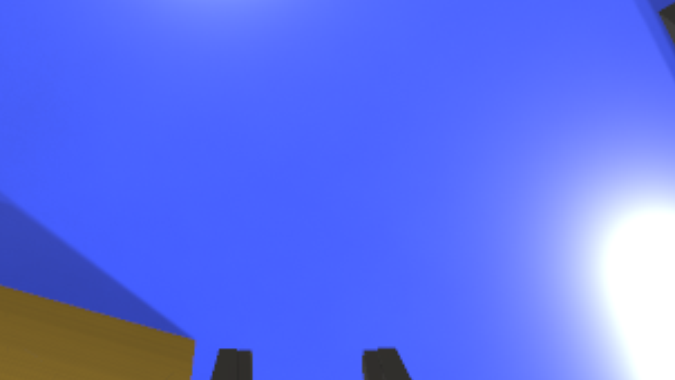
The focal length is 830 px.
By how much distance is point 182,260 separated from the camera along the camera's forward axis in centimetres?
23.4

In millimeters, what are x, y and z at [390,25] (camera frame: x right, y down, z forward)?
(12, -40, 204)

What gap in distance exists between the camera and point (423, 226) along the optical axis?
23.4cm

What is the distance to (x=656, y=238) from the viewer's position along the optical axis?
0.241m

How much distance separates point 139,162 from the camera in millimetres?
217

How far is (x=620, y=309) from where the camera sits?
0.253 metres

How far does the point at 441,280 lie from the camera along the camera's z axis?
24.3 centimetres

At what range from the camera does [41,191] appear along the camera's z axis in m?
0.219

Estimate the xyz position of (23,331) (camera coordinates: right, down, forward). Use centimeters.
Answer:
(-8.8, 4.0, 22.2)

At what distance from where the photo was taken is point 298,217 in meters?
0.230

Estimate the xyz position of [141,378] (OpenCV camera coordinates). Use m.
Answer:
(-0.055, 0.053, 0.225)

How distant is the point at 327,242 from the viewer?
234mm
